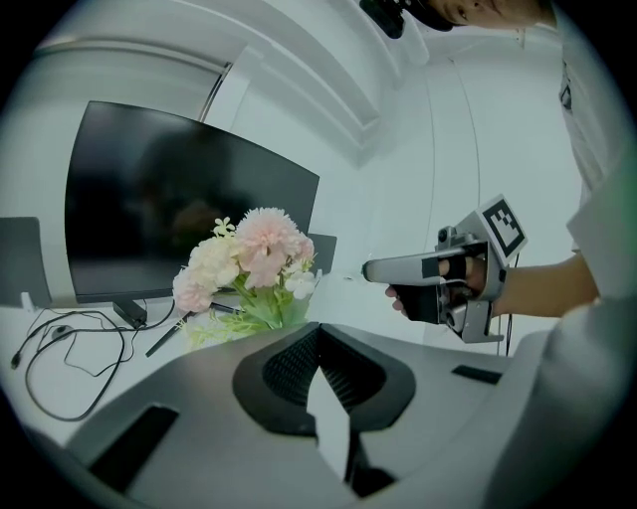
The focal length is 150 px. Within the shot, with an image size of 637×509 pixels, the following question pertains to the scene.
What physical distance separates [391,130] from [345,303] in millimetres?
1252

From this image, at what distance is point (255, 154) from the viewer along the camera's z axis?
0.292m

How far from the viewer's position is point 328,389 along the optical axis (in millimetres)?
220

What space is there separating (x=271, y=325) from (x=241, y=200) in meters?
0.279

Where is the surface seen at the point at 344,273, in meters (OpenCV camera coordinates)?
(0.173, 0.143, 0.999)

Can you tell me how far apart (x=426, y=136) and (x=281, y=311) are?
131.1 centimetres

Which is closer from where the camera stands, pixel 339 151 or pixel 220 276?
pixel 220 276

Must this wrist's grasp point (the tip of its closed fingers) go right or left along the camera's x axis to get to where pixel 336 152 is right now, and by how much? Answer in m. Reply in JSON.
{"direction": "right", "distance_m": 0.099}

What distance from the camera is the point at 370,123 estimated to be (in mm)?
969

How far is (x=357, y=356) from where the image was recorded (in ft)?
0.223

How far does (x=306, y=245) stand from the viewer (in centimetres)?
17.7

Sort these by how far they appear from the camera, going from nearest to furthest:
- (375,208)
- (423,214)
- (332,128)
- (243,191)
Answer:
(243,191), (332,128), (423,214), (375,208)

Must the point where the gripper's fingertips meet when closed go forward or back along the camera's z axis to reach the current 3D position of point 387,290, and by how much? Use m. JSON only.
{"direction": "forward", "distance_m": 0.062}

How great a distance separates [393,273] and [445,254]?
0.054 metres

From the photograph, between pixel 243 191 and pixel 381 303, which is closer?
pixel 243 191

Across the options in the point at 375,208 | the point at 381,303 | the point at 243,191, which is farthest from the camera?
the point at 375,208

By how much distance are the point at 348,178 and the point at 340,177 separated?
94mm

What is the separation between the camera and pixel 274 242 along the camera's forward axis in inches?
5.23

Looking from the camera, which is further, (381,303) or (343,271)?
(343,271)

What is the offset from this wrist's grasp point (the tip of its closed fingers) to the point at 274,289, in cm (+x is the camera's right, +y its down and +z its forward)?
(-5.6, -1.4, 4.5)

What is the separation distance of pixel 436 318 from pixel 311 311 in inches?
15.54

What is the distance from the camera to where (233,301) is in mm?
442

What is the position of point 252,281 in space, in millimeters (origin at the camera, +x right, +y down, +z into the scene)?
(-61, 27, 129)

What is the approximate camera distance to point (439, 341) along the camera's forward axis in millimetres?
731

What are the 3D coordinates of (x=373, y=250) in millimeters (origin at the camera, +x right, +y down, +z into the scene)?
(383, -20, 1019)

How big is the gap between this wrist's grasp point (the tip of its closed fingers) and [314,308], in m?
0.426

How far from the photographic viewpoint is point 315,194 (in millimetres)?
480
